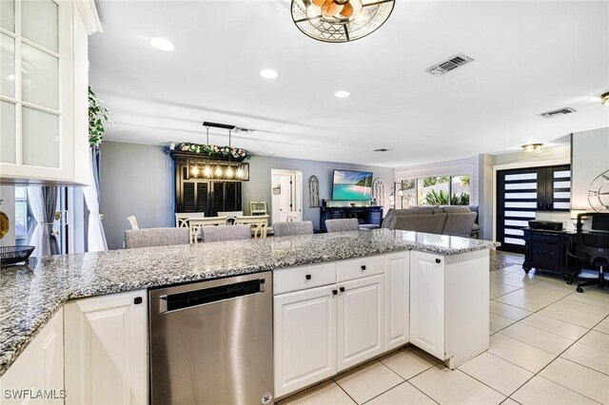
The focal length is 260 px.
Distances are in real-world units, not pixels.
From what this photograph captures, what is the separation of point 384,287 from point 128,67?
9.39ft

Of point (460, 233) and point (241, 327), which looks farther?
point (460, 233)

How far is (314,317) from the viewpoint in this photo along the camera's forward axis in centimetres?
169

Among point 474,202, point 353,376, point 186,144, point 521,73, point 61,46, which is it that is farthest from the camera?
point 474,202

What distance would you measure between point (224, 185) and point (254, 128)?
2227mm

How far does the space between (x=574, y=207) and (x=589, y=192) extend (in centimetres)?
31

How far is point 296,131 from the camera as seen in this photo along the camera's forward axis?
174 inches

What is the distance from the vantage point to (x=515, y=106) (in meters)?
3.21

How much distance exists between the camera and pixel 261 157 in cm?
679

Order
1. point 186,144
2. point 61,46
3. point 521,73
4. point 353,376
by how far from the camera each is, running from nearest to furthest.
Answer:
point 61,46, point 353,376, point 521,73, point 186,144

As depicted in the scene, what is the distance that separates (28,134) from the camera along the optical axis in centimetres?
116

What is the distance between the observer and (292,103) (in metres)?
3.12

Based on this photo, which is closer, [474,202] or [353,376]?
[353,376]

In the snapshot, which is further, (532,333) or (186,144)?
(186,144)

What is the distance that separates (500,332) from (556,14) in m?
2.62

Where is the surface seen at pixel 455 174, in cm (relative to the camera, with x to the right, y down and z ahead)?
(429, -80, 739)

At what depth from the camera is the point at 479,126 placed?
4.09 m

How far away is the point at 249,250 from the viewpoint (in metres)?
1.93

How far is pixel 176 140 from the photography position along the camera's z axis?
16.4ft

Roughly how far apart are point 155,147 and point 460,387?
6.14 m

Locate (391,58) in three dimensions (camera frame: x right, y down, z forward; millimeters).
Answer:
(721, -1194, 2150)

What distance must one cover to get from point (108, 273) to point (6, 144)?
0.71m

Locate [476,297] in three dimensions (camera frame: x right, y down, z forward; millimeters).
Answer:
(1405, 774, 2123)
